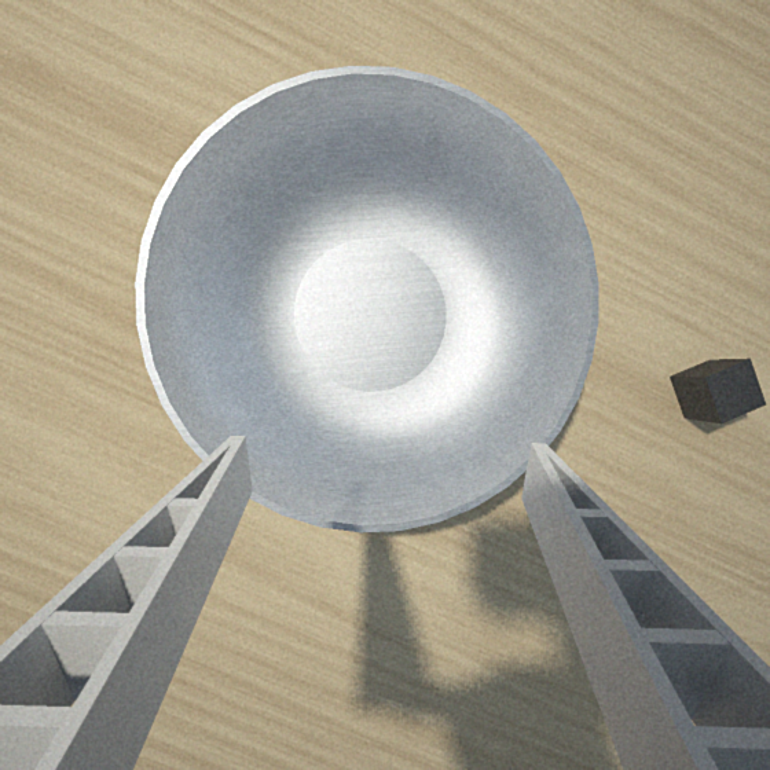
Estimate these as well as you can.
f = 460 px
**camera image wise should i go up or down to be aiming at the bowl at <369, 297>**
up

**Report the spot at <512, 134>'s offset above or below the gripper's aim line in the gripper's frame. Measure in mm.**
up: 80

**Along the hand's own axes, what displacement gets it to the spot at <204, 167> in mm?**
left: 75, then up: 68, then forward: 107

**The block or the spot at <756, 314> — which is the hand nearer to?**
block

